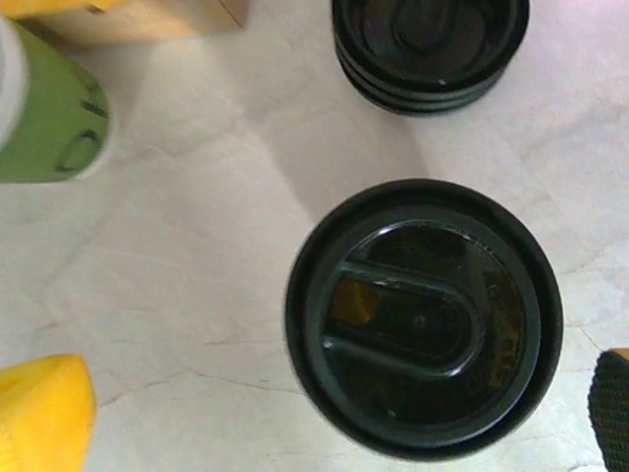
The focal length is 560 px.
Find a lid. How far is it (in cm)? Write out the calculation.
Location: (424, 323)
Opposite edges: (360, 194), (485, 444)
Span in the image = sqrt((485 - 360)^2 + (444 - 194)^2) = 280 px
Real span: about 8.5 cm
Depth = focal length * real span / span in the image = 560 * 8.5 / 280 = 17.0 cm
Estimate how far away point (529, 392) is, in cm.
16.9
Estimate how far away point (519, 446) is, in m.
0.27
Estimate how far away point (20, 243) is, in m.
0.32
